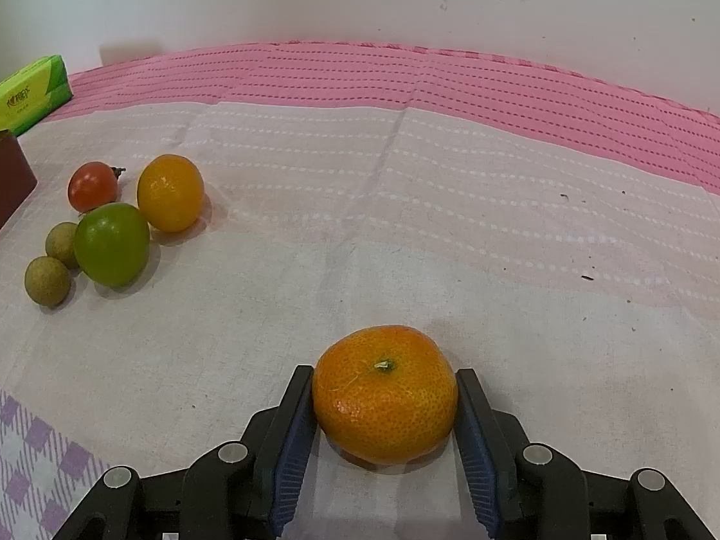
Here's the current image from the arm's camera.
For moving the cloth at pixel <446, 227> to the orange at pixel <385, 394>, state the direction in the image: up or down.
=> down
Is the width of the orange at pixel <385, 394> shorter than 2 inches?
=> yes
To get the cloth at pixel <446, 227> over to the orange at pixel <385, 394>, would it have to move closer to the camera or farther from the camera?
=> closer
